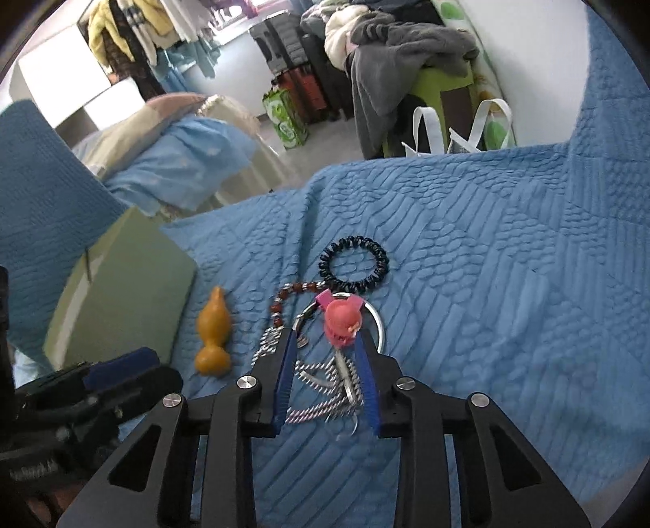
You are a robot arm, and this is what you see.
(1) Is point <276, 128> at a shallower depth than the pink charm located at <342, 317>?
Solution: No.
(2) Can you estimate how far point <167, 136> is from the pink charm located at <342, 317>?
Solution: Roughly 0.63 m.
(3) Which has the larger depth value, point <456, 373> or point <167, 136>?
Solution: Point <167, 136>, by depth.
